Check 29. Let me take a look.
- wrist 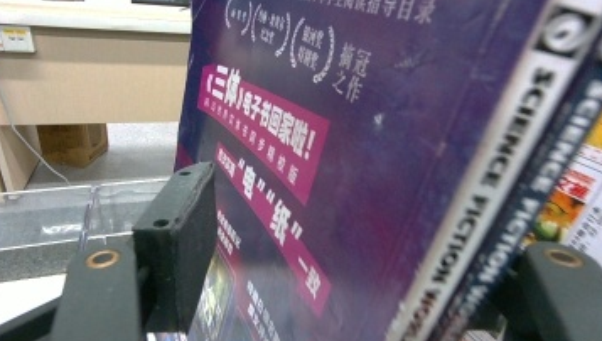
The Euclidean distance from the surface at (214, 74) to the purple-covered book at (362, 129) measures 5.0 inches.
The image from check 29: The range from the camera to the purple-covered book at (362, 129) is 2.9 inches.
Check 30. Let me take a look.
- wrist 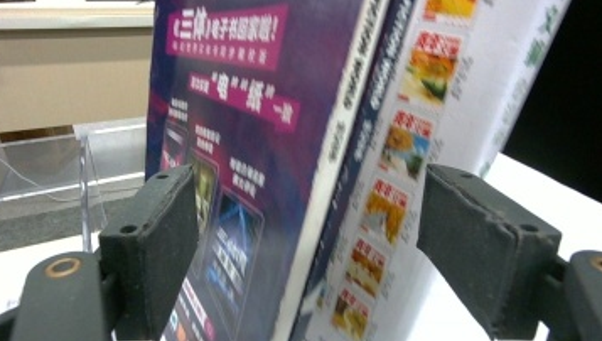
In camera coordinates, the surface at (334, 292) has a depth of 9.0 inches.
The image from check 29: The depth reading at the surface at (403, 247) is 2.4 inches.
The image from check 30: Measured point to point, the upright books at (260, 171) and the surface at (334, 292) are 4.6 inches apart.
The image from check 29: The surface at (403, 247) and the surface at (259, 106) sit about 3.2 inches from each other.
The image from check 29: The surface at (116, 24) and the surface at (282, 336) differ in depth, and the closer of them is the surface at (282, 336).
